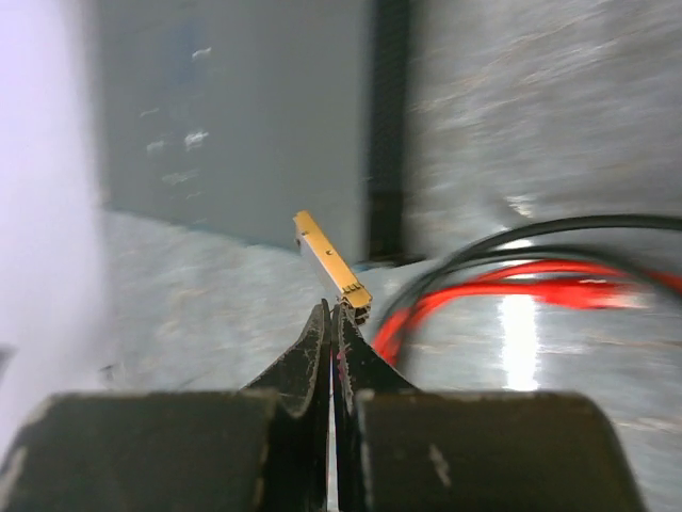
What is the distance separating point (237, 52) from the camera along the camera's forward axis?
299mm

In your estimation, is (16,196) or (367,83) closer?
(367,83)

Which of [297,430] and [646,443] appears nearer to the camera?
[297,430]

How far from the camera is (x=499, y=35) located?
21.3 centimetres

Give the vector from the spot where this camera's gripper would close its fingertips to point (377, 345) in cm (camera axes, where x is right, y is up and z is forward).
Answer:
(2.8, -3.9, 13.6)

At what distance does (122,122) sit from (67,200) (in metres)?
0.37

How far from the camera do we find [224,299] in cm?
43.8

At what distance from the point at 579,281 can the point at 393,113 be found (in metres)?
0.13

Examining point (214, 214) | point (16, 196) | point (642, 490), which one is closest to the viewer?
point (642, 490)

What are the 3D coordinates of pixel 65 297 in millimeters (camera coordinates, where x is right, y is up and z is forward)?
(-491, -72, 742)

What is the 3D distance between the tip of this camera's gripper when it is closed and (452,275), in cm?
12.1

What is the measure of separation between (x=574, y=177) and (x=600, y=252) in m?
0.04

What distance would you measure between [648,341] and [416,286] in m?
0.12

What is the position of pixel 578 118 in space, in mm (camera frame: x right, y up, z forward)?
(112, 64, 193)

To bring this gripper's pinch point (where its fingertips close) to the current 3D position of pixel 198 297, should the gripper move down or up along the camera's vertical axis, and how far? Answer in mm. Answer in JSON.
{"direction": "down", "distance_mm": 25}

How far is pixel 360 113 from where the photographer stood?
8.94 inches

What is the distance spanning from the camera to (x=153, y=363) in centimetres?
60.3

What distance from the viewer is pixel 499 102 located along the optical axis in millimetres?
217

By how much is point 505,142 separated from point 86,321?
80.4cm

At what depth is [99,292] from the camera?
0.78m

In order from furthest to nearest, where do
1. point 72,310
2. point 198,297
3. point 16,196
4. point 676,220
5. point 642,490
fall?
point 72,310, point 16,196, point 198,297, point 642,490, point 676,220

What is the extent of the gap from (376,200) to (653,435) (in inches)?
6.88

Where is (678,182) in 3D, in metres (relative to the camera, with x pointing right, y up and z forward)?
(0.140, 0.031, 0.171)

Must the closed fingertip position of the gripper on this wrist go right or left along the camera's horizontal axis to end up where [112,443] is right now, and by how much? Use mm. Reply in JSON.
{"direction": "left", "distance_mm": 16}

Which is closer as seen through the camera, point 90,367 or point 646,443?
point 646,443

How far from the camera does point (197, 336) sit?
0.49 meters

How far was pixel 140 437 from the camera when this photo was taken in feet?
0.11
